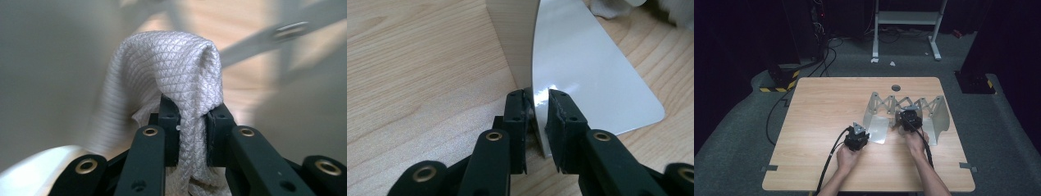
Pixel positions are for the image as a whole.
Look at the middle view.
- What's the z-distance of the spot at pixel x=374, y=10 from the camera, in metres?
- Looks like 0.155 metres.
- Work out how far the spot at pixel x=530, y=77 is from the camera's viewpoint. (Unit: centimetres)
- Maybe 8.7 centimetres.
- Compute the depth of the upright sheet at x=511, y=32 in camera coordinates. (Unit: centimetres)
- 9.9 centimetres, roughly.
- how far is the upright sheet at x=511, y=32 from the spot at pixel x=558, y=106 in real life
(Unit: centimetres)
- About 4.6 centimetres apart.
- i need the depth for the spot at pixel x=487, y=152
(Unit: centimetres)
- That's 6.1 centimetres.
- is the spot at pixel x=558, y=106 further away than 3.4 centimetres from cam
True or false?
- true
